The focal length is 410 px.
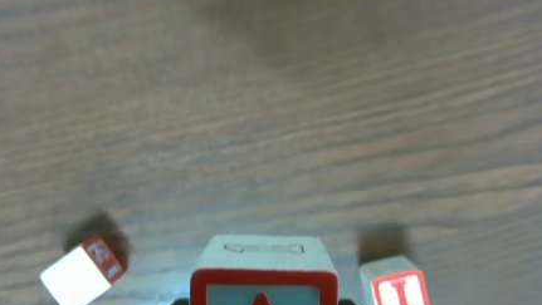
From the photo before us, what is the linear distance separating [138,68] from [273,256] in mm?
201

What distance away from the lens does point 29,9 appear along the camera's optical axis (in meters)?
0.259

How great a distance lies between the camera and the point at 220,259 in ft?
0.301

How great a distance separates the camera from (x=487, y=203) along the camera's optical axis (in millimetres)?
266

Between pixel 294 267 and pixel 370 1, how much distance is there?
222mm

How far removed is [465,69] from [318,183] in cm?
11.9

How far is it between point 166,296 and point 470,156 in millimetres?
218

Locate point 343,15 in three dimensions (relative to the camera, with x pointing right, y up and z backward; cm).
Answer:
(4.6, 8.6, -26.4)

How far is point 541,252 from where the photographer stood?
0.267 m

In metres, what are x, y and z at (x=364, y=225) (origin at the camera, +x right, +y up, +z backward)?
(0.060, -0.048, -0.264)

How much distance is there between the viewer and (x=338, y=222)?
0.865ft

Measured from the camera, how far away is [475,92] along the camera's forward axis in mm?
266

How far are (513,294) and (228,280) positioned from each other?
257 millimetres

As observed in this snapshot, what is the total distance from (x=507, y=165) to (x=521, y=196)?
23 millimetres

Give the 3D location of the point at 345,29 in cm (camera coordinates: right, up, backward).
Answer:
(4.7, 7.8, -26.4)

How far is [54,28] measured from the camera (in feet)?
0.851

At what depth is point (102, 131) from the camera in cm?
26.0

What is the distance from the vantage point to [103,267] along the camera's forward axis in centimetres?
23.7
